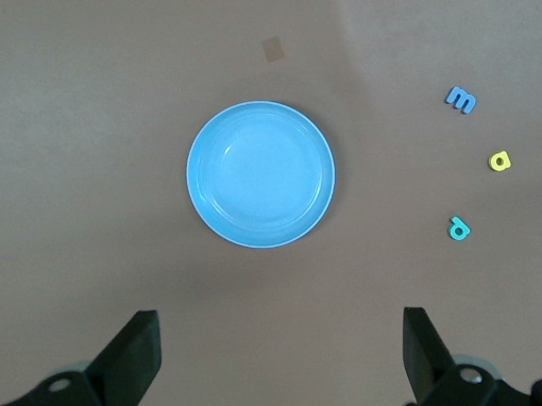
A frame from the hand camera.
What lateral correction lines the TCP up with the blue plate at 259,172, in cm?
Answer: Left: 5.9 cm.
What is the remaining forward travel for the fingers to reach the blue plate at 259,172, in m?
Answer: About 0.408 m.
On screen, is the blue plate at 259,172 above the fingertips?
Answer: Yes.
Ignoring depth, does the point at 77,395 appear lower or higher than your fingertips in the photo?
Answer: Lower.
